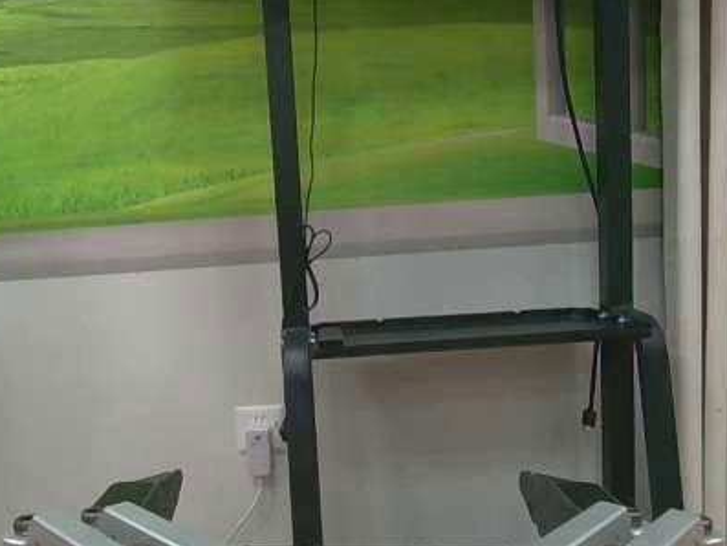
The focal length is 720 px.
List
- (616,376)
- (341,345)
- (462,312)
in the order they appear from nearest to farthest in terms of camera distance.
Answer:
(341,345), (616,376), (462,312)

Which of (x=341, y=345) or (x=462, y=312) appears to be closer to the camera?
(x=341, y=345)

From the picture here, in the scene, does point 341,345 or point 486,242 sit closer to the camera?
point 341,345

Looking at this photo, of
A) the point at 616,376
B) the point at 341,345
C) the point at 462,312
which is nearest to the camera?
the point at 341,345

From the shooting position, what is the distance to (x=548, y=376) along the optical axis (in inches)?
51.20

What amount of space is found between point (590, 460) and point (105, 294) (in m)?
0.928

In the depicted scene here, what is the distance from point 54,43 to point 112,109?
0.150 metres

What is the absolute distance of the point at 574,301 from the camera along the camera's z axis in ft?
4.243

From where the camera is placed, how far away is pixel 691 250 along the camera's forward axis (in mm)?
1155

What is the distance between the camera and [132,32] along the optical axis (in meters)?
1.236

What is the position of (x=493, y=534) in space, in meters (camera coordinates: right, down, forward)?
(0.240, 0.483, 1.314)

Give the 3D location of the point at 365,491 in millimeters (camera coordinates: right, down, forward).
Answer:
(3, 403, 1300)

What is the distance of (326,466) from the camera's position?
1.286 meters

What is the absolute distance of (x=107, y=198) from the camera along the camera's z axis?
49.28 inches

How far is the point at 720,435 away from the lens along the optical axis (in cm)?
116.1

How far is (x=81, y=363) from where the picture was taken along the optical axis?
1.269 m

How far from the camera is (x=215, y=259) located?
126.5 centimetres

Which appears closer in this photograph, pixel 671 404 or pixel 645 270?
pixel 671 404

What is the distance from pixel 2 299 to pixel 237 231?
17.51 inches

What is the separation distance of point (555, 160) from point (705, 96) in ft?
0.798

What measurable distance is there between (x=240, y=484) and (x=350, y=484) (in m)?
0.202

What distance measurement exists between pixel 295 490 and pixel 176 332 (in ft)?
1.363

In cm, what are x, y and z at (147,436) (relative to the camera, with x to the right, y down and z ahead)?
(-39.7, 30.1, 128.1)
